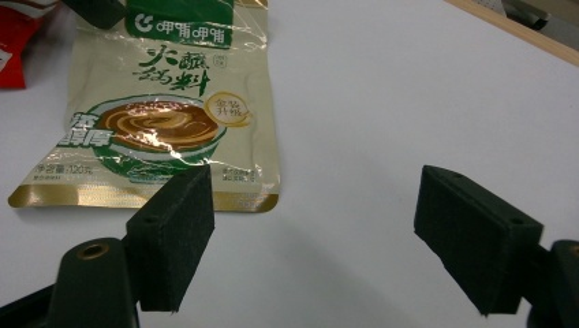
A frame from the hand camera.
What is the depth value of the surface at [337, 78]? (in centimetres) Roughly is fine.
23cm
Camera-to-surface at [60, 40] range? (in centimetres) Roughly is fine.
21cm
How much is the distance from the surface at [399, 279] to the surface at [376, 202]? (in centimetres) Roughly is fine.
4cm
Out of the surface at [440, 242] and the surface at [399, 279], which is closer in?
The surface at [440, 242]
Estimate the distance from the camera to the surface at [376, 202]. (in centimetres) Roughly is fine.
17cm
distance camera the surface at [185, 152]
(in centimetres) Roughly is fine.
15cm
what depth is the surface at [407, 159] at
(in centimetres) Roughly is fine.
19cm
What distance is there between the surface at [440, 242] and the surface at [337, 78]? (in centimetres) Roughly is fine.
16cm
